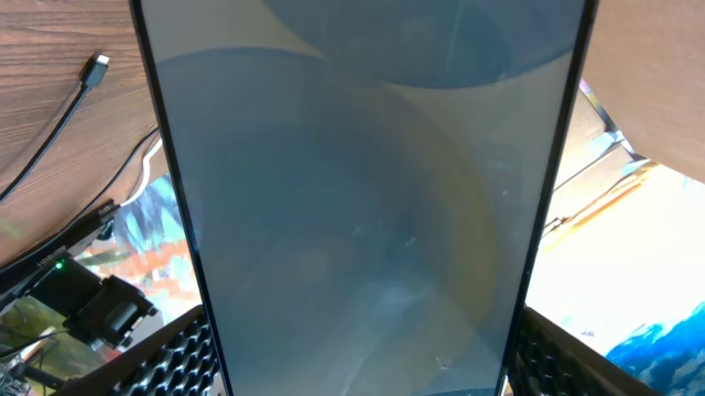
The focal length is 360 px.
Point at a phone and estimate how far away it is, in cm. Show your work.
Location: (364, 114)
Endpoints: (177, 198), (549, 198)
Size in the image = 549 - 177 = 372 px
True size ~ 7.6 cm
Depth = focal length * true size / size in the image = 360 * 7.6 / 372 = 7.4 cm
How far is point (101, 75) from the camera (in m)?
0.285
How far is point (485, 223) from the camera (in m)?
0.076
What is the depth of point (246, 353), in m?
0.091
